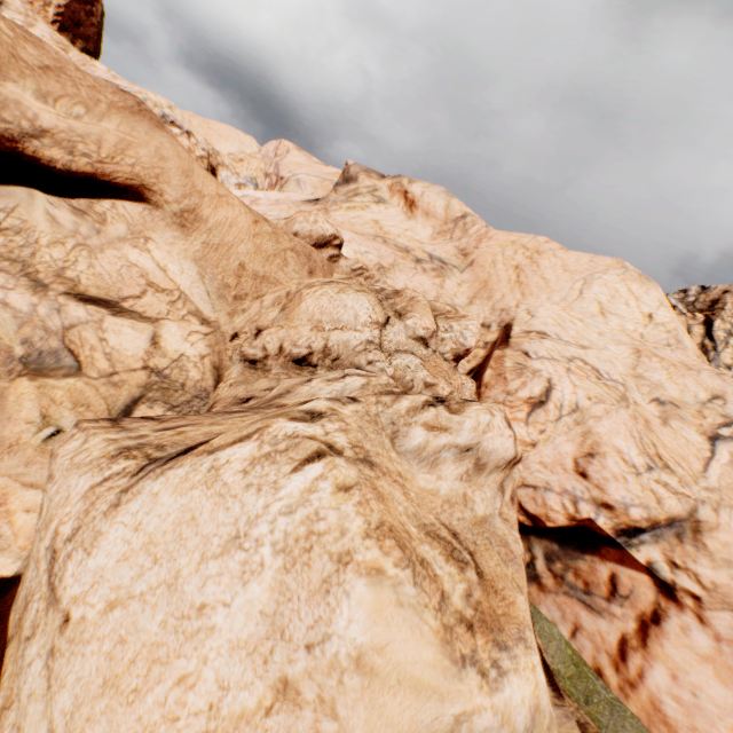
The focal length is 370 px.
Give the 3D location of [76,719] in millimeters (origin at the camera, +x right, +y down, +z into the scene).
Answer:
(-2751, 3348, 3473)

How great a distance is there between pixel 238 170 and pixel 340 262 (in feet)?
141

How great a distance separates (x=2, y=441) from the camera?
7668mm

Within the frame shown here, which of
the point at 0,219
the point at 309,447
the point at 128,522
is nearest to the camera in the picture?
the point at 309,447

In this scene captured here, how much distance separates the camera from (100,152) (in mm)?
10188

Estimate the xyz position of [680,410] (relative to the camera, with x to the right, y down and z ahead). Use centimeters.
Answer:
(1212, 170, 1413)

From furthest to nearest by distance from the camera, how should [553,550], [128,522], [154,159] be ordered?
[553,550] > [154,159] > [128,522]

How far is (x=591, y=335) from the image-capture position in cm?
1775

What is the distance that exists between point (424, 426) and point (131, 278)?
9808mm

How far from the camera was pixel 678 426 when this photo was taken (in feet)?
45.0

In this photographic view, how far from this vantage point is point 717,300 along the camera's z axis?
60000 mm

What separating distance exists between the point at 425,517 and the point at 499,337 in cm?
1569

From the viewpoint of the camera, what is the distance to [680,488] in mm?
12320

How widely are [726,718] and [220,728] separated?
15.0 metres

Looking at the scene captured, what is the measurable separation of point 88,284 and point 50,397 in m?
3.23

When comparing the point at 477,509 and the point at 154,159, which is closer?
the point at 477,509

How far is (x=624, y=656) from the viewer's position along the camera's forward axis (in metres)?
12.0

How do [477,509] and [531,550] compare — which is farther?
[531,550]

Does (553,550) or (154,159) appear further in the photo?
(553,550)

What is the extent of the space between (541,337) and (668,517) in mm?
8365

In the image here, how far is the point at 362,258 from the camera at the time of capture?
2127cm

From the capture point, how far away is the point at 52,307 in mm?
8492

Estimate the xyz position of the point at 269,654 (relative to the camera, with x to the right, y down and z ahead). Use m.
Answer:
(-0.81, 2.41, 3.06)
